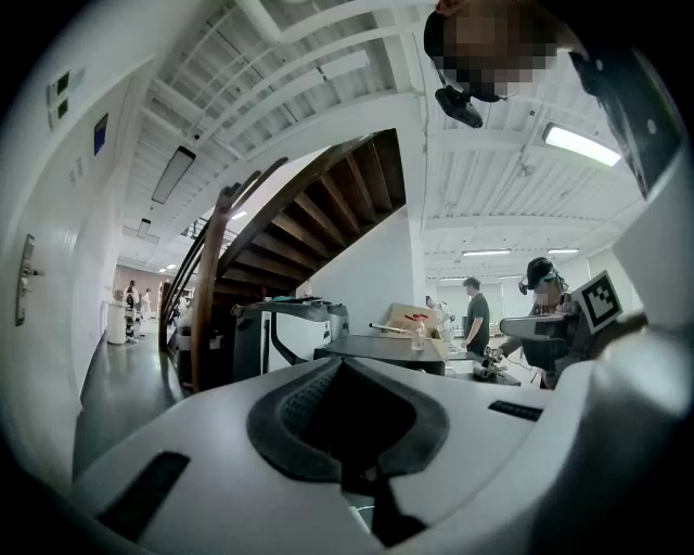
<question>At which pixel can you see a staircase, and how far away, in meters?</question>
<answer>325,206, 1.62 meters</answer>
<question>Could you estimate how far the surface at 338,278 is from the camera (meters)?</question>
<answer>2.32 meters.</answer>
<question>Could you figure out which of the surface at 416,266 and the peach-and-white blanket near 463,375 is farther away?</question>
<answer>Not in this picture.</answer>
